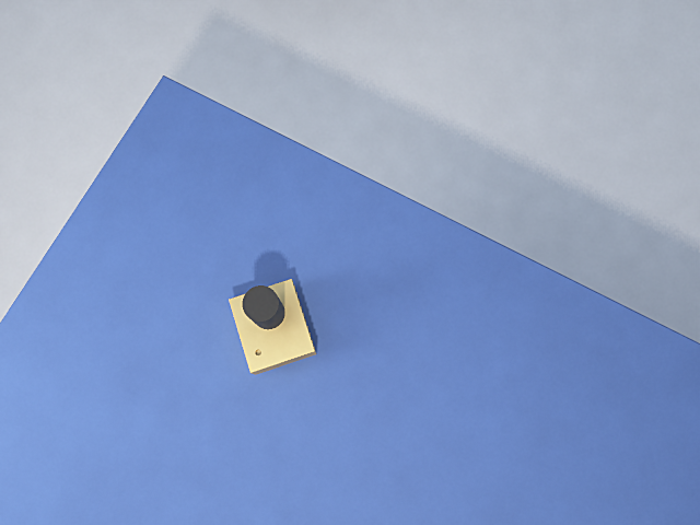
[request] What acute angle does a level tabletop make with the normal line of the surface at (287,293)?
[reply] 90°
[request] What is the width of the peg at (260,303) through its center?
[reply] 35 mm
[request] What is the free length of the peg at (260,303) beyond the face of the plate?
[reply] 63 mm
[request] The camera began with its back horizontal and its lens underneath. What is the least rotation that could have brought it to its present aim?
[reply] 13°
